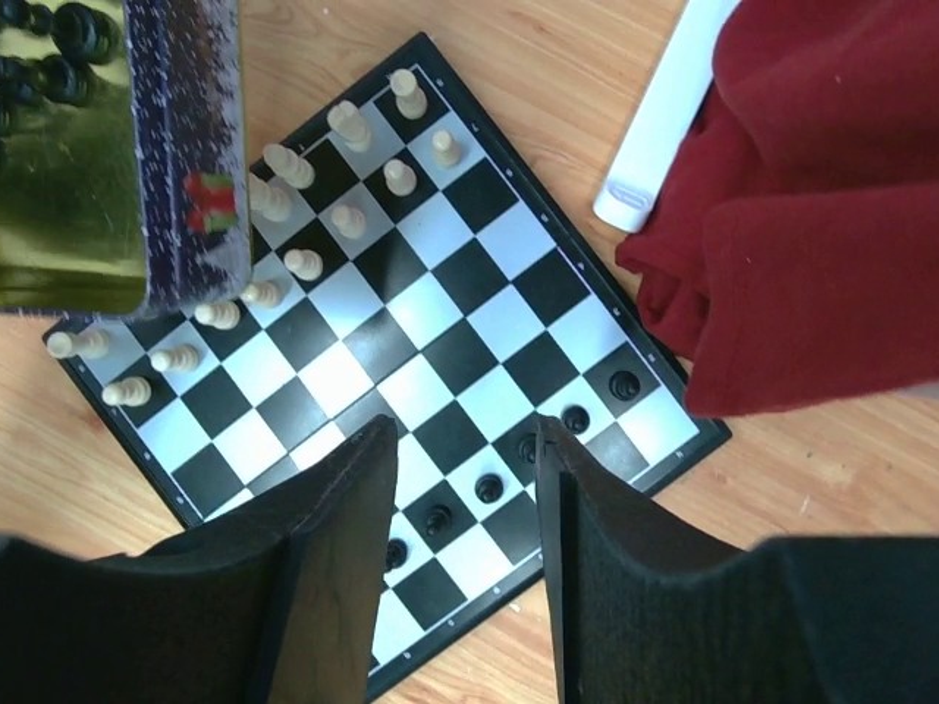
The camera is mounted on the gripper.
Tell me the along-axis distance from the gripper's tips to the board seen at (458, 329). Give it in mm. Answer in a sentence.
The gripper's remaining advance to be level with the board seen at (458, 329) is 153 millimeters.
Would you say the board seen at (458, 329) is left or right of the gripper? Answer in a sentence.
Relative to the gripper, the board seen at (458, 329) is on the left.
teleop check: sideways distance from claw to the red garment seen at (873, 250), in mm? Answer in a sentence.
I need to move sideways to line up with the red garment seen at (873, 250), and the move is 105 millimeters right.
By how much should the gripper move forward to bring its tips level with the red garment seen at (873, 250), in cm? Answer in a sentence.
The axial distance from the jaws to the red garment seen at (873, 250) is 4.4 centimeters.
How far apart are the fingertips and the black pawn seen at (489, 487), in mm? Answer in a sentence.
The gap between the jaw tips and the black pawn seen at (489, 487) is about 204 millimeters.
